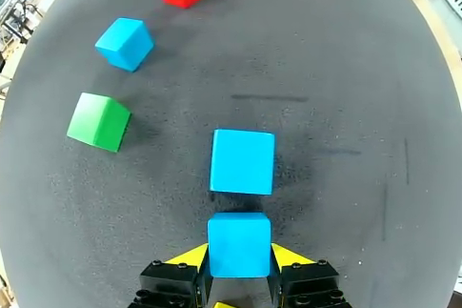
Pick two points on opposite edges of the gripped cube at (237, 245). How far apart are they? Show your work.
Actual size ~ 2.9 cm
Opposite edges: (208, 245), (271, 245)
Size in pixels = 271 - 208 = 63 px
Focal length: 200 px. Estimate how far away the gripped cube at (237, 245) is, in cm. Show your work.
Depth = focal length * actual size / size in pixels = 200 * 2.9 / 63 = 9.2 cm
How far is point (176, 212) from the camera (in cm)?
12.0
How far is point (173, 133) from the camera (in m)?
0.123
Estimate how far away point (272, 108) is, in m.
0.128
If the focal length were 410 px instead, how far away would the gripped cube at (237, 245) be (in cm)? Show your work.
Depth = focal length * actual size / size in pixels = 410 * 2.9 / 63 = 18.9 cm
